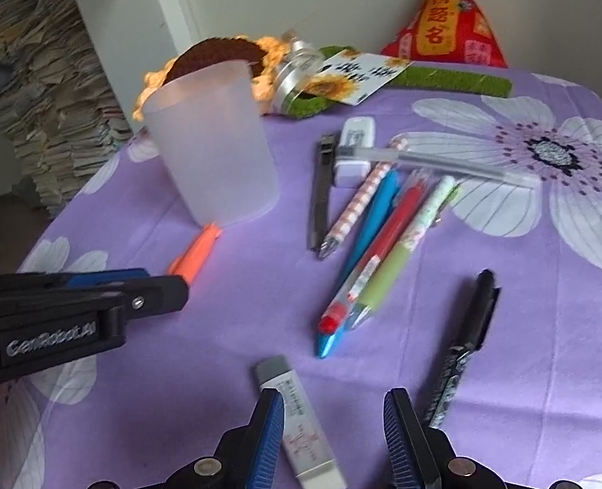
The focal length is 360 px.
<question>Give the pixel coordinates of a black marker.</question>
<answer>(x=446, y=374)</answer>
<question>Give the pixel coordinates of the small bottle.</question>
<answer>(x=298, y=73)</answer>
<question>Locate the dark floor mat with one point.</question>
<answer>Dark floor mat not visible.</answer>
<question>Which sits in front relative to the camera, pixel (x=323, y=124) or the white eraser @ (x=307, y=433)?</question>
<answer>The white eraser @ (x=307, y=433).</answer>
